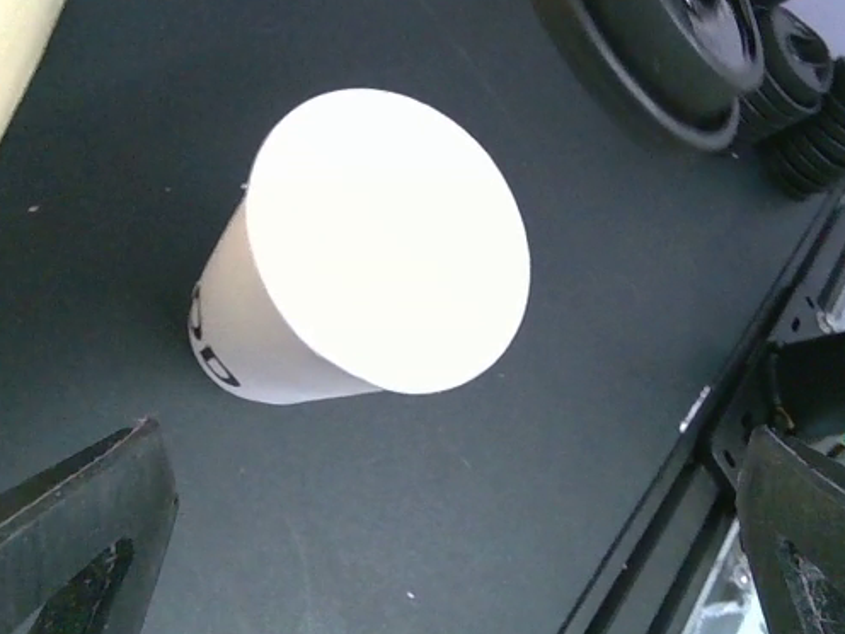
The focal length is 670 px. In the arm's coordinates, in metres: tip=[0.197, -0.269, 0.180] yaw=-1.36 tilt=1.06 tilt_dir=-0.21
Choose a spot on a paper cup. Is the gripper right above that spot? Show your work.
Paper cup: pixel (370, 266)
Going straight down, the gripper lands at: (161, 527)
Error right in the image ≈ 0.013 m
Error up in the image ≈ 0.057 m
Image right, in the arm's axes = (cos(yaw), sin(yaw)) = (cos(-1.36), sin(-1.36)) = (0.209, -0.978)
Image up, in the arm's axes = (-sin(yaw), cos(yaw)) = (0.978, 0.209)
Move = error right * image right + error up * image up = 0.013 * (0.209, -0.978) + 0.057 * (0.978, 0.209) = (0.058, -0.001) m
New position = tip + move = (0.197, -0.269) + (0.058, -0.001) = (0.255, -0.270) m
Distance to move = sqrt(0.058^2 + (-0.001)^2) = 0.058 m
Lined up (within 0.02 m)? 0.058 >= 0.02, so no
